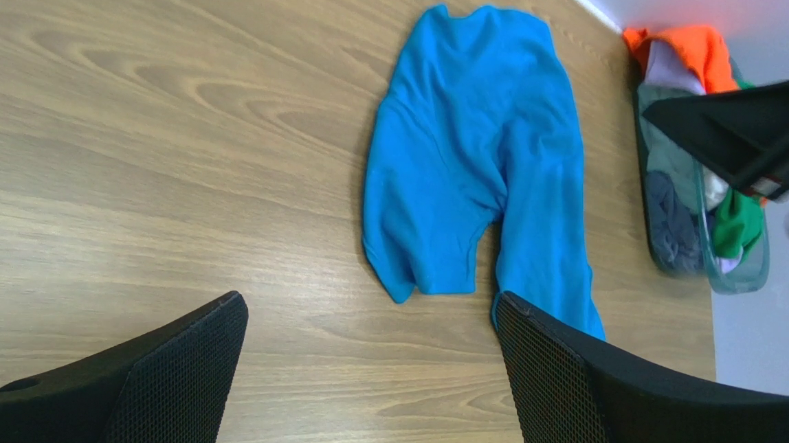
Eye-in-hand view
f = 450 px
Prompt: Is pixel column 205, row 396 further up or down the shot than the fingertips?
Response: Down

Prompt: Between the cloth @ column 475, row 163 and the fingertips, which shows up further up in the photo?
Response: The cloth @ column 475, row 163

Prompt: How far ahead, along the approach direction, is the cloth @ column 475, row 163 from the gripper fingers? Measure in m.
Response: 0.242 m

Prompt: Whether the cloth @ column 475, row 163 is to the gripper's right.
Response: Yes

